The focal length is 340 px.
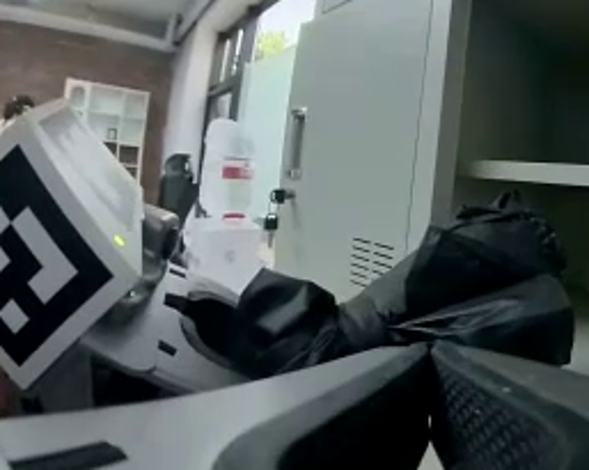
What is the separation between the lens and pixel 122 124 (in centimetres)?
432.7

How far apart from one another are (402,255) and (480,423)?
31.0 cm

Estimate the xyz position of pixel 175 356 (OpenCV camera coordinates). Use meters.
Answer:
(-0.050, 0.049, 0.149)

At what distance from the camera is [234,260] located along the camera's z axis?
1741mm

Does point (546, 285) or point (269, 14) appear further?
point (269, 14)

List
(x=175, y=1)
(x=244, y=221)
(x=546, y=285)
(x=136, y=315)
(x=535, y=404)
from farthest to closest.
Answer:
(x=175, y=1)
(x=244, y=221)
(x=136, y=315)
(x=546, y=285)
(x=535, y=404)

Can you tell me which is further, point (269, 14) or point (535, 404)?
point (269, 14)

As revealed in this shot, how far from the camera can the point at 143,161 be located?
14.716 feet

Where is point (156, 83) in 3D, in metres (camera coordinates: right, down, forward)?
(-1.865, -1.827, 4.403)

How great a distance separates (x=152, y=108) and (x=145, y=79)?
0.390 m

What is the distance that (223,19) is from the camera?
11.268 ft

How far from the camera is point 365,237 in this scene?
42.1cm

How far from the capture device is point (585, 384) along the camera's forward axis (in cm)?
6.3

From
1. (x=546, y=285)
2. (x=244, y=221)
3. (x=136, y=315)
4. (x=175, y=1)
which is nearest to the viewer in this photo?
(x=546, y=285)

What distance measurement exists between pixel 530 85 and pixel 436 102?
265 millimetres

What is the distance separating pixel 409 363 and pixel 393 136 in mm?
322

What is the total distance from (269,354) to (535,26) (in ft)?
1.672

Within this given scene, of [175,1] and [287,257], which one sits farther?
[175,1]

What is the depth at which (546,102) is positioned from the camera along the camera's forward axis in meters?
0.475

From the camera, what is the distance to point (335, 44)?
44.9 centimetres

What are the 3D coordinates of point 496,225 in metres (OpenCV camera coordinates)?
(0.121, -0.002, 0.189)

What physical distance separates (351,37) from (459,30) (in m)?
0.168

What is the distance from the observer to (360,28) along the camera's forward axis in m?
0.409
